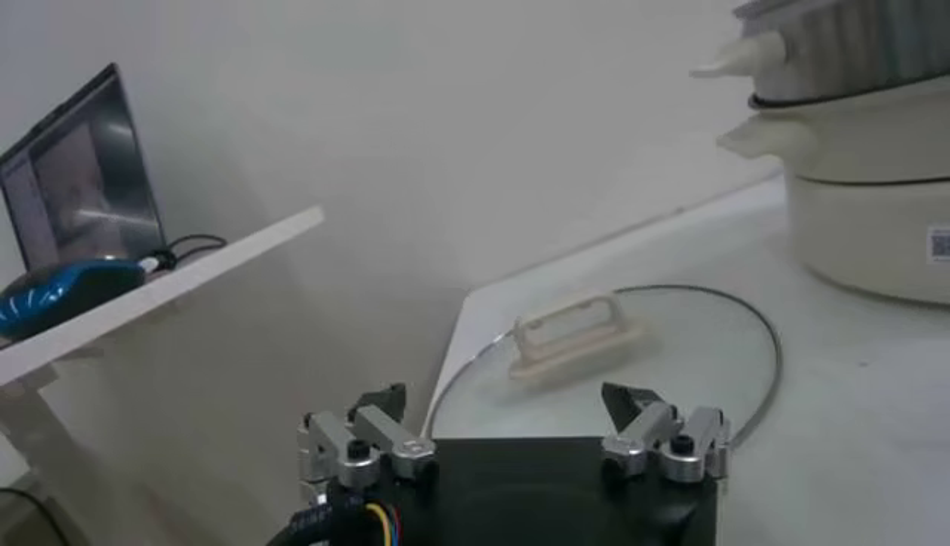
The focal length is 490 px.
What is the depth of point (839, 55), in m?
0.282
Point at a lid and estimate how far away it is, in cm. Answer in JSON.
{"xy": [704, 353], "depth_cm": 37.2}
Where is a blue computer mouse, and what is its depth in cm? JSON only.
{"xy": [57, 291], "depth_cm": 31.0}
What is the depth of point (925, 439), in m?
0.239
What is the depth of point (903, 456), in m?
0.236
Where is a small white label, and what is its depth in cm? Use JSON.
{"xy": [938, 233], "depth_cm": 28.3}
